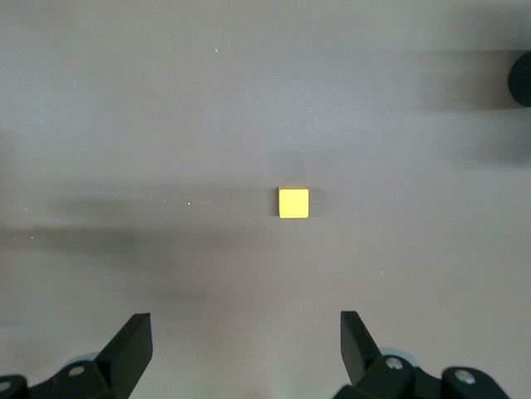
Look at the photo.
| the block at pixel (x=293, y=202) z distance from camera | 55.1 cm |
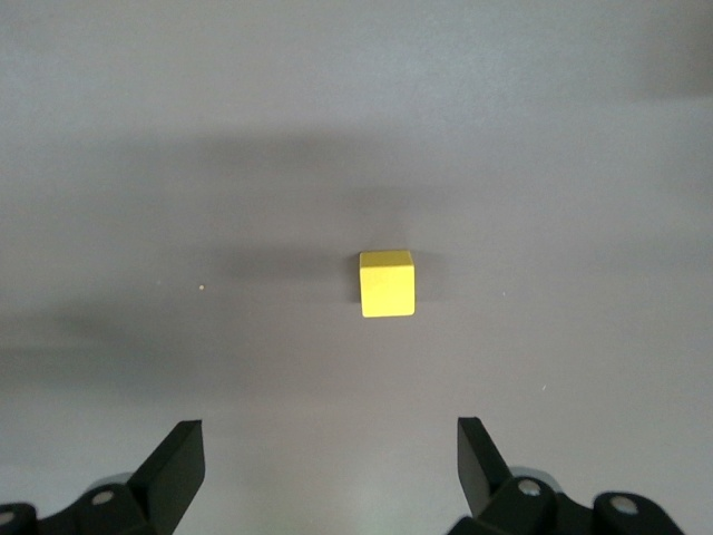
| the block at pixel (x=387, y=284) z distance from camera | 39.6 cm |
